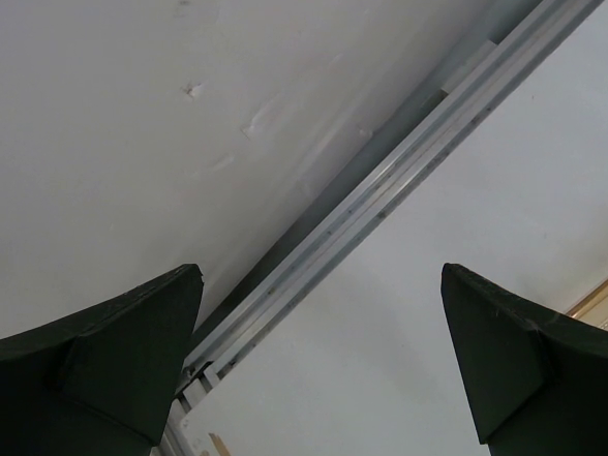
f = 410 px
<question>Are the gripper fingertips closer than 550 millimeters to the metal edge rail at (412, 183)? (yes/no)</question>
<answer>Yes.</answer>
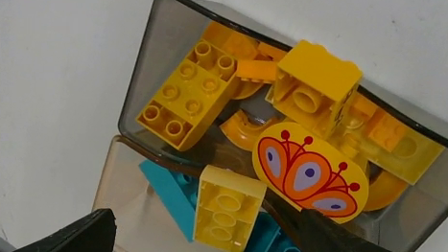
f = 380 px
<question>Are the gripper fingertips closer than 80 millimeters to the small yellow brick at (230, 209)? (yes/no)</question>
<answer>Yes.</answer>
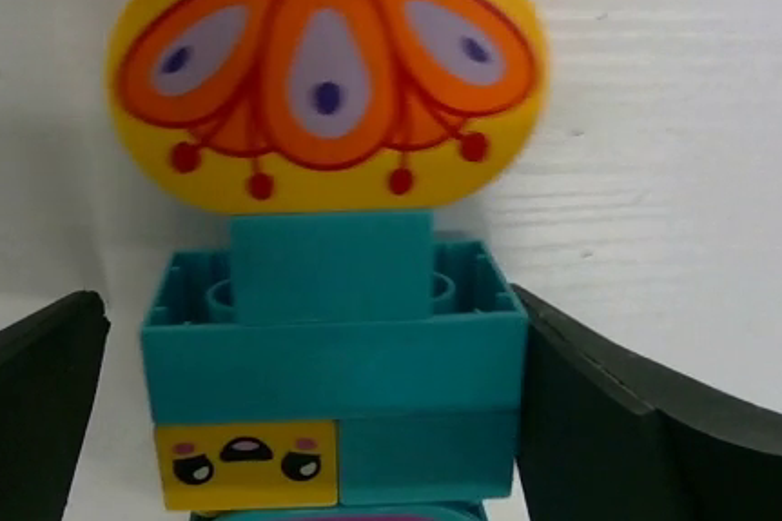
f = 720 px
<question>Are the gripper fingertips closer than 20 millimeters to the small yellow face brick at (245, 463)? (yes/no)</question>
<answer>No.</answer>
